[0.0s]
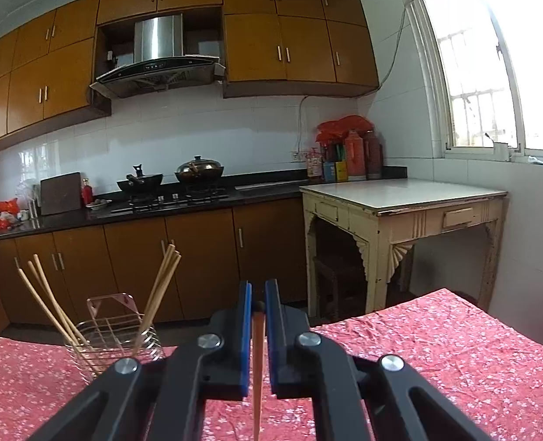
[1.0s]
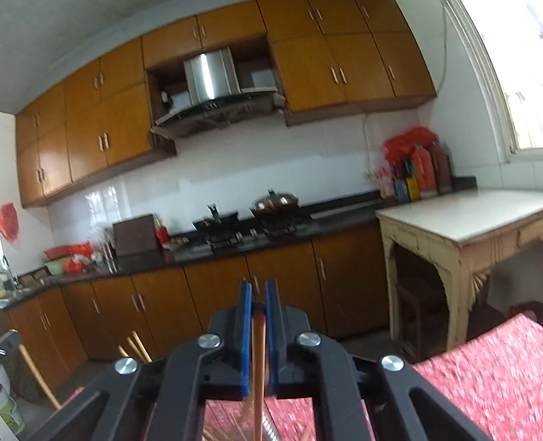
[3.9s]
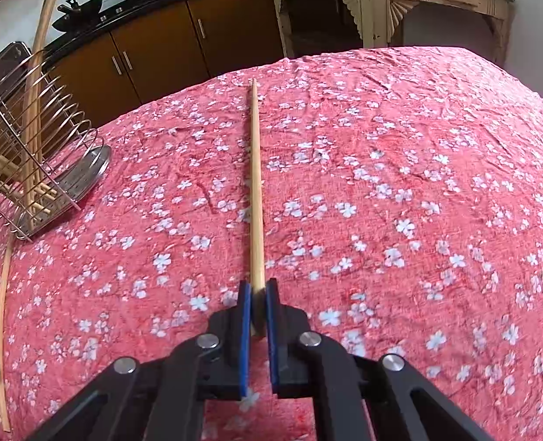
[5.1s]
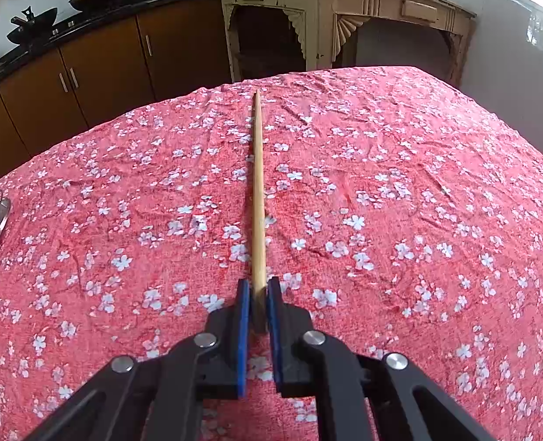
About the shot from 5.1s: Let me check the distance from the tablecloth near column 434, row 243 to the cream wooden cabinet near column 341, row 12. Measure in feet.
2 feet
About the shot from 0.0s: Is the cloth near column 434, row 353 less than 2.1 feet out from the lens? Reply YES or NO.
YES
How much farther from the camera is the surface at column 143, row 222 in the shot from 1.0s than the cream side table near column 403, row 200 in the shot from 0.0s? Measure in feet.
4 feet
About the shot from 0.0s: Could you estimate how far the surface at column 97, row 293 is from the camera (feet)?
4 feet
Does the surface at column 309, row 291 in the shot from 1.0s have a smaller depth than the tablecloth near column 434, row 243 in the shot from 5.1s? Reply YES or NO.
NO
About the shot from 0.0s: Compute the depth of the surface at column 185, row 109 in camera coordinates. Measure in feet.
6 feet
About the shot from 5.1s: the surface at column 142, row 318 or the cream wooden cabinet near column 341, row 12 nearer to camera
the surface at column 142, row 318
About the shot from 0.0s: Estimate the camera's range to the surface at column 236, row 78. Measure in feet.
5 feet
